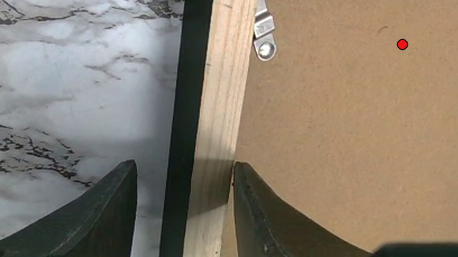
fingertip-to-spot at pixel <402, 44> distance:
0.102 meters.
